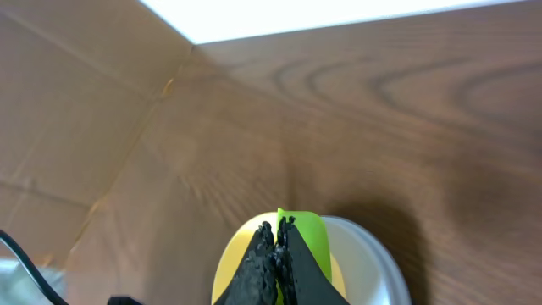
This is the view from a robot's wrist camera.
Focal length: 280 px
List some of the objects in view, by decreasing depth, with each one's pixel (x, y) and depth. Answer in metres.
cardboard box: [80, 81], 0.734 m
yellow bowl: [231, 257], 0.255 m
white plate: [371, 276], 0.204 m

